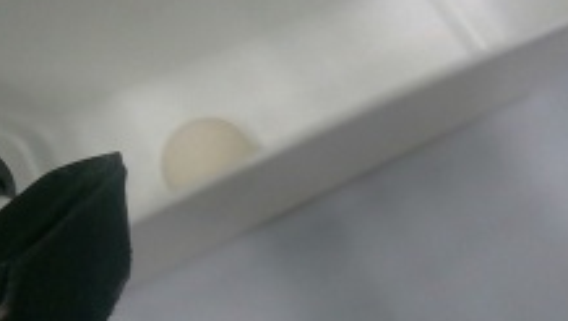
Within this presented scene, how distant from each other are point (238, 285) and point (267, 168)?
9.0 centimetres

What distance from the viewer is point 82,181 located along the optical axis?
0.266 ft

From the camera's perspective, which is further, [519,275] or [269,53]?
[269,53]

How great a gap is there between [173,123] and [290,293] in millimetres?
99

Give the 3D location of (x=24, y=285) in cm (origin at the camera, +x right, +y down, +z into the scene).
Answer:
(-2.9, 1.4, 6.4)

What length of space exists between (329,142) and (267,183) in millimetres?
27

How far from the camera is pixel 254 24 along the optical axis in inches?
11.01

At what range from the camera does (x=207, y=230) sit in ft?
0.71

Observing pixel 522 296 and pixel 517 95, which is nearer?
pixel 522 296

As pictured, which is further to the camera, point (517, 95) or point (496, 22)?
point (496, 22)

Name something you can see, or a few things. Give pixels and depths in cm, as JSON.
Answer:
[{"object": "pale round ball", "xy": [201, 155], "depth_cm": 27.3}]

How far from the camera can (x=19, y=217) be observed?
7.2 cm

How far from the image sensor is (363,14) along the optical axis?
30.2cm

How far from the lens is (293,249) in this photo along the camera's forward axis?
0.847 ft

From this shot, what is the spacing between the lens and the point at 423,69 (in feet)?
0.96

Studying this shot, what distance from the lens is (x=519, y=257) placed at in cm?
26.0

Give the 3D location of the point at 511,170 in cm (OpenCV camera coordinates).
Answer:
(11.3, 0.5, 27.6)

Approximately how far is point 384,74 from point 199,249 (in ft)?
0.42
